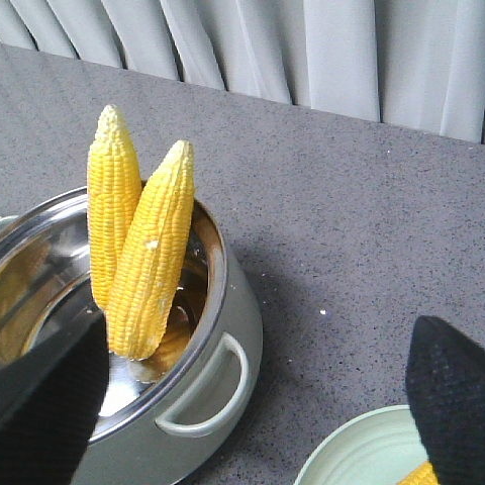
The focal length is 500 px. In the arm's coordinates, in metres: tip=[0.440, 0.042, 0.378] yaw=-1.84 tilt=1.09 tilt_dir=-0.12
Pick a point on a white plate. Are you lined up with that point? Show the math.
White plate: at (376, 449)
Spot straight below the gripper: below the picture
Gap right in the picture ≈ 0.016 m
Gap up in the picture ≈ 0.063 m
Picture right, in the arm's axes = (cos(yaw), sin(yaw)) = (cos(-1.84), sin(-1.84)) = (-0.266, -0.964)
Picture up, in the arm's axes = (-sin(yaw), cos(yaw)) = (0.964, -0.266)
Move = gap right × picture right + gap up × picture up = 0.016 × (-0.266, -0.964) + 0.063 × (0.964, -0.266) = (0.056, -0.032) m
Goal = tip + move = (0.440, 0.042) + (0.056, -0.032) = (0.496, 0.010) m
Length of the move = √(0.056² + (-0.032)²) = 0.064 m
Lined up (within 0.02 m)? 0.064 ≥ 0.02, so no
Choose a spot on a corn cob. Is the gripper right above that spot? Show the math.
Corn cob: at (113, 166)
Spot straight below the gripper: below the picture
Gap right in the picture ≈ -0.151 m
Gap up in the picture ≈ 0.233 m
Picture right, in the arm's axes = (cos(yaw), sin(yaw)) = (cos(-1.84), sin(-1.84)) = (-0.266, -0.964)
Picture up, in the arm's axes = (-sin(yaw), cos(yaw)) = (0.964, -0.266)
Move = gap right × picture right + gap up × picture up = -0.151 × (-0.266, -0.964) + 0.233 × (0.964, -0.266) = (0.265, 0.084) m
Goal = tip + move = (0.440, 0.042) + (0.265, 0.084) = (0.705, 0.126) m
Length of the move = √(0.265² + 0.084²) = 0.278 m
Lined up (within 0.02 m)? 0.278 ≥ 0.02, so no
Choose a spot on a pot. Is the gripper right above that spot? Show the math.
Pot: at (176, 403)
Spot straight below the gripper: below the picture
Gap right in the picture ≈ -0.101 m
Gap up in the picture ≈ 0.065 m
Picture right, in the arm's axes = (cos(yaw), sin(yaw)) = (cos(-1.84), sin(-1.84)) = (-0.266, -0.964)
Picture up, in the arm's axes = (-sin(yaw), cos(yaw)) = (0.964, -0.266)
Move = gap right × picture right + gap up × picture up = -0.101 × (-0.266, -0.964) + 0.065 × (0.964, -0.266) = (0.090, 0.080) m
Goal = tip + move = (0.440, 0.042) + (0.090, 0.080) = (0.530, 0.122) m
Length of the move = √(0.090² + 0.080²) = 0.120 m
Lined up (within 0.02 m)? 0.120 ≥ 0.02, so no
